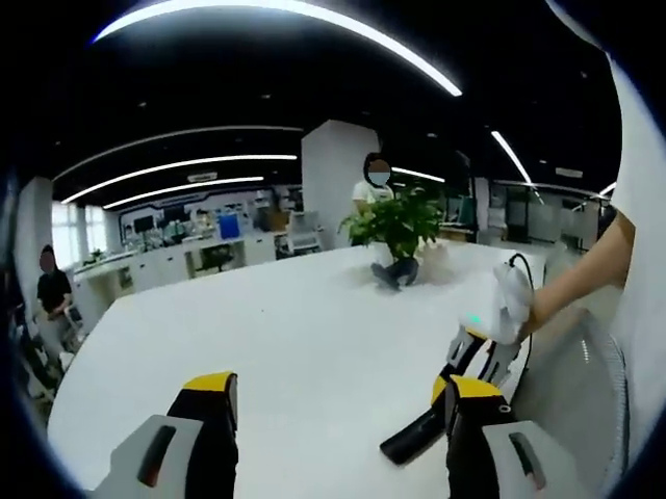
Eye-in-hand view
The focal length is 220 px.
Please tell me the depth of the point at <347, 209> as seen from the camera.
2.989m
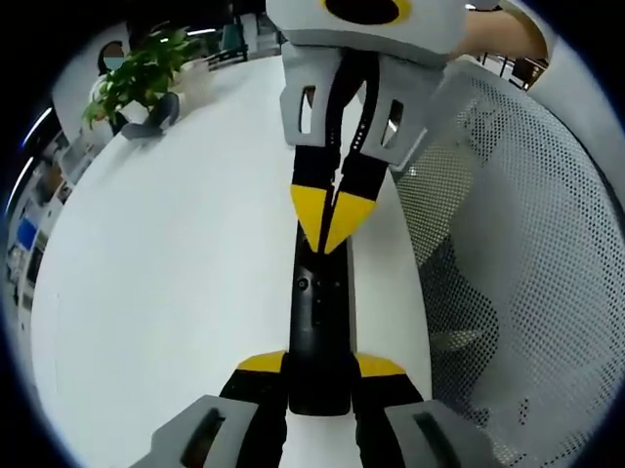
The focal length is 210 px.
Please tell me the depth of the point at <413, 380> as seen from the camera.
0.115m
